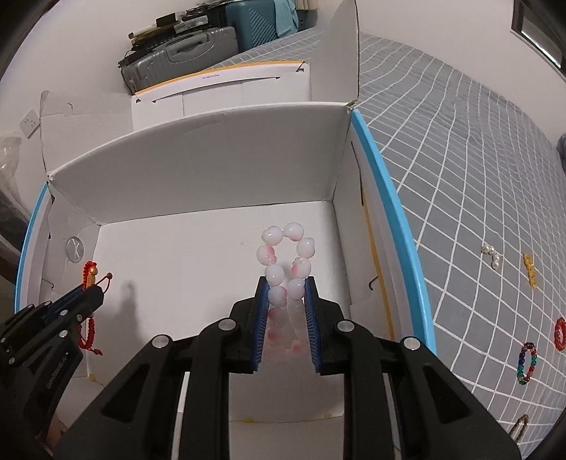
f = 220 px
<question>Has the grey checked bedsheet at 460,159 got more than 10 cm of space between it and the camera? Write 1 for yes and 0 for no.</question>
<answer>1</answer>
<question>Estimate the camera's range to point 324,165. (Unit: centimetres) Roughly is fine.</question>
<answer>Depth: 19 cm.</answer>
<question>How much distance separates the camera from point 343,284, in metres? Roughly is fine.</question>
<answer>The camera is 0.19 m from point 343,284.</answer>
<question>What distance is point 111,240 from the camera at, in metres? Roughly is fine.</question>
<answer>I'd say 0.22 m.</answer>
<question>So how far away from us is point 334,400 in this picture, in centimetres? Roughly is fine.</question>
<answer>That's 14 cm.</answer>
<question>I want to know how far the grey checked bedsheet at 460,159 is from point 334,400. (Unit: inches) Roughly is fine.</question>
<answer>Straight line: 17 in.</answer>
